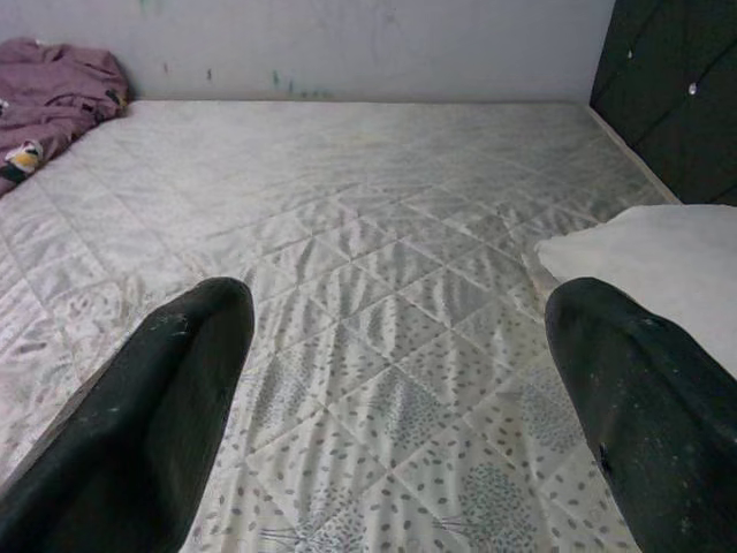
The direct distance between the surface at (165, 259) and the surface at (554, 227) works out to 23.8 inches.
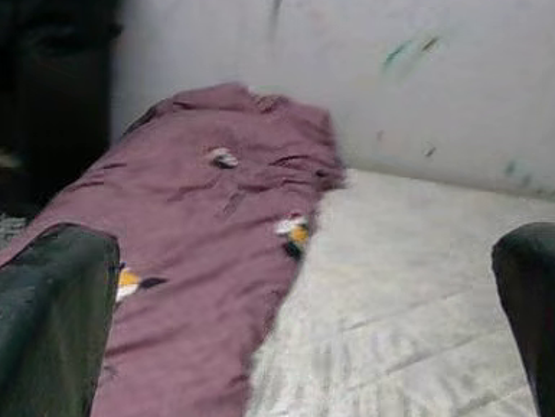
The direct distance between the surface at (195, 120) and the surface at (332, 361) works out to 26.2 inches.
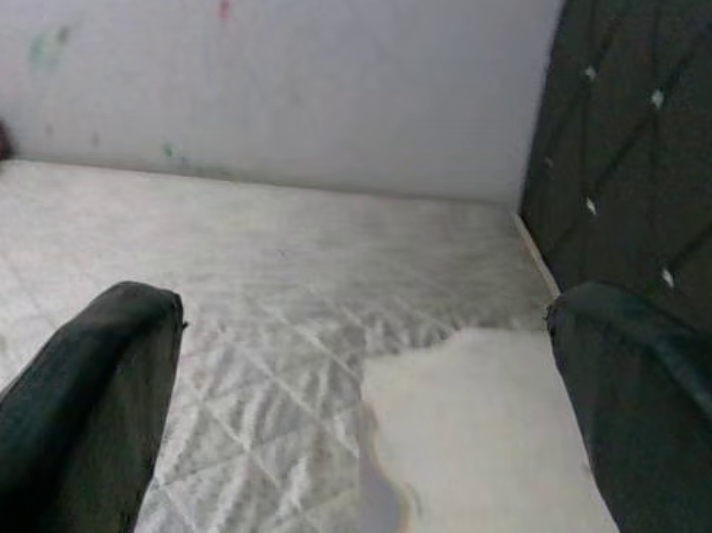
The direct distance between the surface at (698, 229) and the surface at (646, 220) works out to 4.3 inches.
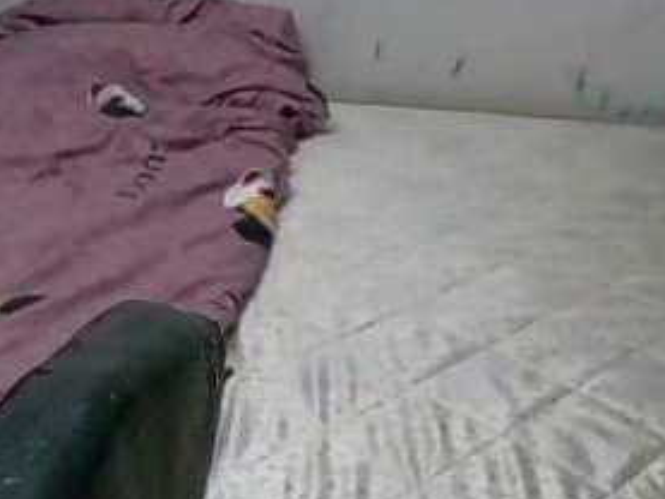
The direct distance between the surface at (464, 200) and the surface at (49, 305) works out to 19.1 inches.
